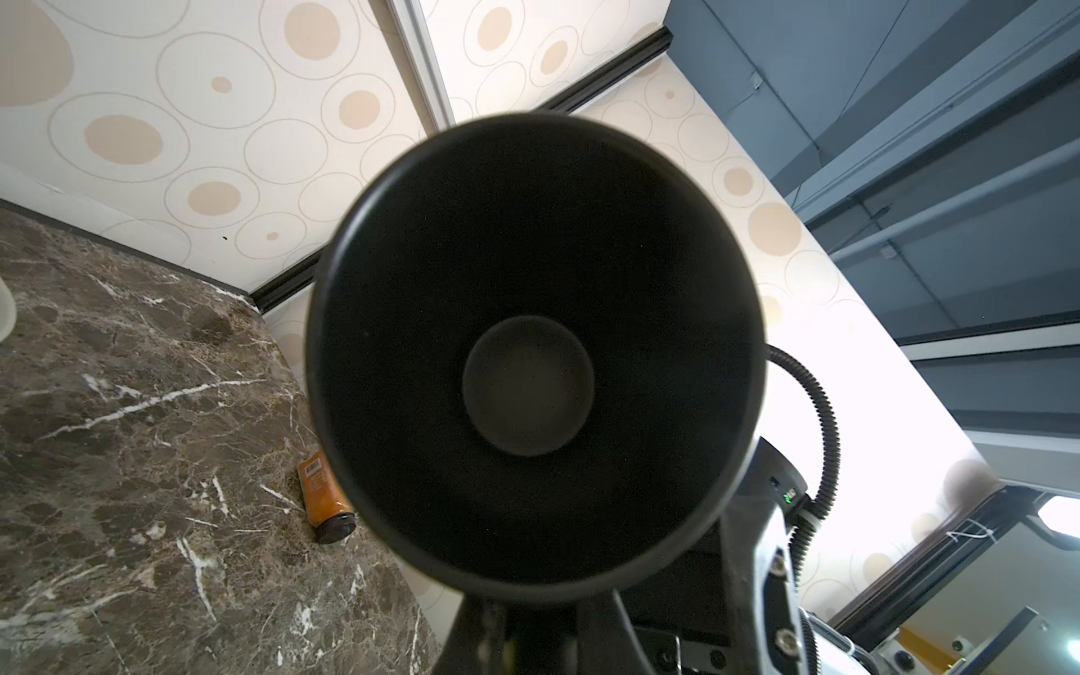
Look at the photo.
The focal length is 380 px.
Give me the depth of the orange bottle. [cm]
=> Roughly 45.8 cm.
